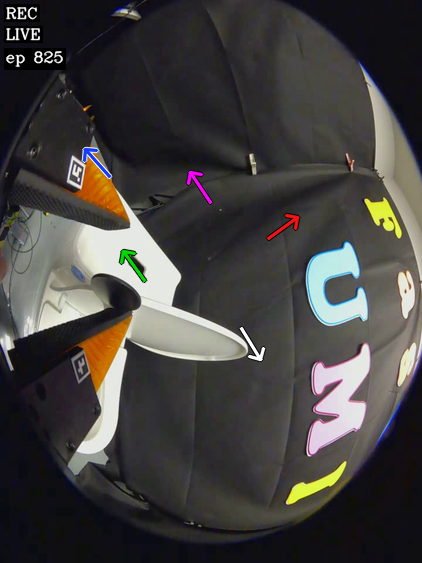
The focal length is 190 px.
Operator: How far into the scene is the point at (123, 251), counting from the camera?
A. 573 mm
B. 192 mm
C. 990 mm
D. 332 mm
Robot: D
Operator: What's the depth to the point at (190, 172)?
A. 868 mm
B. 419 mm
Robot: A
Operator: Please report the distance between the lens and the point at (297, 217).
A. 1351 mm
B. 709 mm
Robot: B
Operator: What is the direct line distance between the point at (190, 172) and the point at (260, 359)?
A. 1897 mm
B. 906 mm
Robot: B
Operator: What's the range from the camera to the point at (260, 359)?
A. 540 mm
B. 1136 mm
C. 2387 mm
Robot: A
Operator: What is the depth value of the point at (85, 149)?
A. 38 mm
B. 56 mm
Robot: B
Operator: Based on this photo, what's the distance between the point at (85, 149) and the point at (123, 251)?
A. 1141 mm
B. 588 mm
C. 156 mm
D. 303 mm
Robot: D
